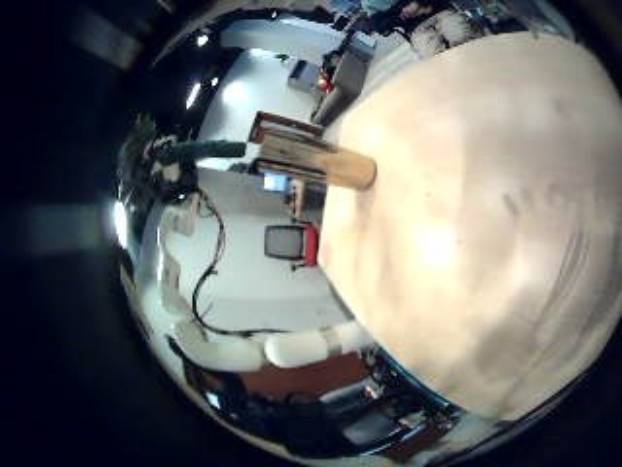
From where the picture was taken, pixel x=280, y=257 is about 159 cm away.
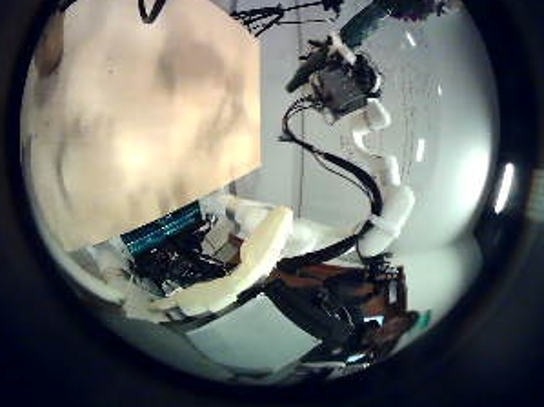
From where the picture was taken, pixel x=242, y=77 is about 43 cm away.
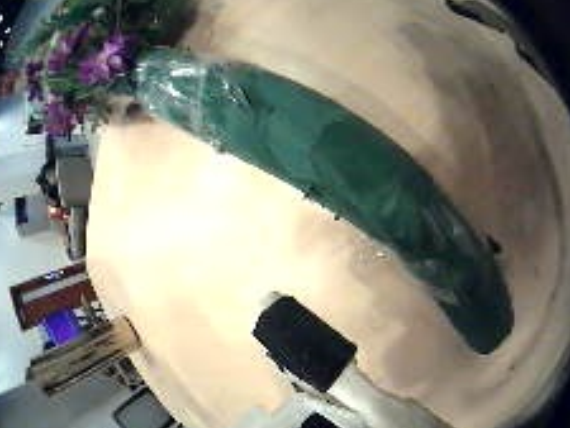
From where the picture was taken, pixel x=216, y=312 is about 17 cm away.
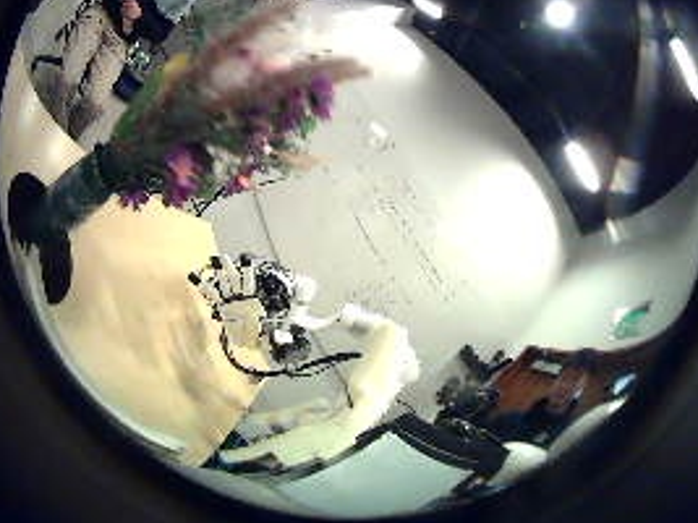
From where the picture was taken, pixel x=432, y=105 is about 139 cm away.
